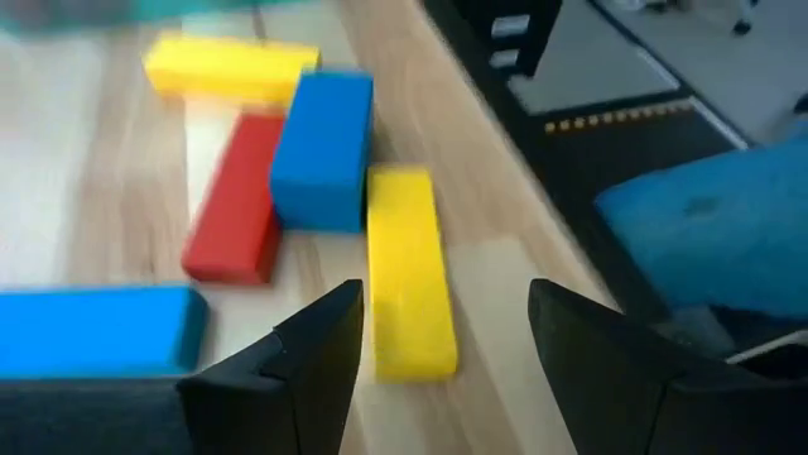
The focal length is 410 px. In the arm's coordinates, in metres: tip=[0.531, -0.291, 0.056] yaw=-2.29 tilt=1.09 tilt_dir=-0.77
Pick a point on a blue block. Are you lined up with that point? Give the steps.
Blue block: pixel (116, 333)
Going straight down, the gripper lands at: (437, 331)
Offset right in the image: about -0.090 m
Offset up in the image: about -0.004 m
Image right, in the arm's axes = (cos(yaw), sin(yaw)) = (cos(-2.29), sin(-2.29)) = (-0.659, -0.752)
Image up, in the arm's axes = (-sin(yaw), cos(yaw)) = (0.752, -0.659)
Move = offset right * image right + offset up * image up = -0.090 * (-0.659, -0.752) + (-0.004) * (0.752, -0.659) = (0.056, 0.070) m
Target = tip + move = (0.531, -0.291) + (0.056, 0.070) = (0.587, -0.221) m
Length of the move = sqrt(0.056^2 + 0.070^2) = 0.090 m
Lined up (within 0.02 m)? 0.090 >= 0.02, so no
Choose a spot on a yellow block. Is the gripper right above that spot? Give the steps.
Yellow block: pixel (410, 305)
Going straight down, the gripper lands at: (437, 331)
Offset right in the image: about -0.007 m
Offset up in the image: about 0.008 m
Image right, in the arm's axes = (cos(yaw), sin(yaw)) = (cos(-2.29), sin(-2.29)) = (-0.659, -0.752)
Image up, in the arm's axes = (-sin(yaw), cos(yaw)) = (0.752, -0.659)
Move = offset right * image right + offset up * image up = -0.007 * (-0.659, -0.752) + 0.008 * (0.752, -0.659) = (0.011, 0.000) m
Target = tip + move = (0.531, -0.291) + (0.011, 0.000) = (0.542, -0.291) m
Length of the move = sqrt(0.011^2 + 0.000^2) = 0.011 m
Lined up (within 0.02 m)? 0.011 < 0.02, so yes
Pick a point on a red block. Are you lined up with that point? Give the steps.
Red block: pixel (231, 247)
Going straight down, the gripper lands at: (437, 331)
Offset right in the image: about -0.066 m
Offset up in the image: about 0.025 m
Image right, in the arm's axes = (cos(yaw), sin(yaw)) = (cos(-2.29), sin(-2.29)) = (-0.659, -0.752)
Image up, in the arm's axes = (-sin(yaw), cos(yaw)) = (0.752, -0.659)
Move = offset right * image right + offset up * image up = -0.066 * (-0.659, -0.752) + 0.025 * (0.752, -0.659) = (0.062, 0.033) m
Target = tip + move = (0.531, -0.291) + (0.062, 0.033) = (0.593, -0.258) m
Length of the move = sqrt(0.062^2 + 0.033^2) = 0.070 m
Lined up (within 0.02 m)? 0.070 >= 0.02, so no
